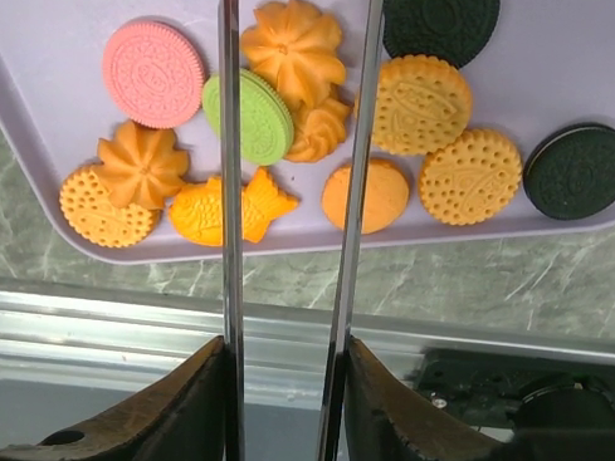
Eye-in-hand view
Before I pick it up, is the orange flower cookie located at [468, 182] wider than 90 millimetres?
No.
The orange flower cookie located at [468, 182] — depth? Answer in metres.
The orange flower cookie located at [468, 182] appears at a camera distance of 0.233 metres.
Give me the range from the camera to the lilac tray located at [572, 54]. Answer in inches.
The depth of the lilac tray located at [572, 54] is 8.1 inches.
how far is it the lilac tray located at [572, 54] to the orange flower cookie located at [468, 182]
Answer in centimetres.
The lilac tray located at [572, 54] and the orange flower cookie located at [468, 182] are 6.6 centimetres apart.
